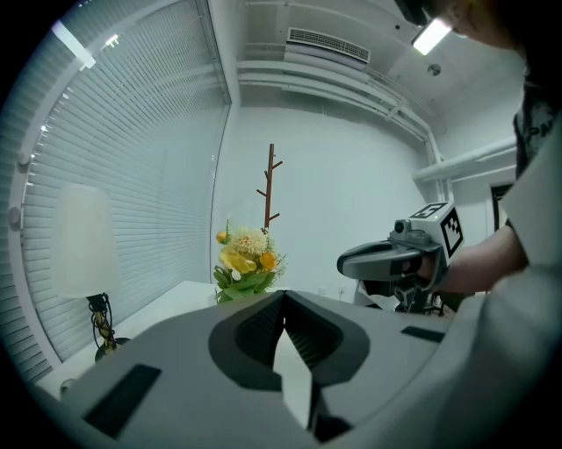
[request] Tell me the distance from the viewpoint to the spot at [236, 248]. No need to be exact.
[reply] It's about 0.2 meters away.
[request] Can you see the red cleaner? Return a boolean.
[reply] false
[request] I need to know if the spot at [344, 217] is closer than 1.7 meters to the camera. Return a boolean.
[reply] true
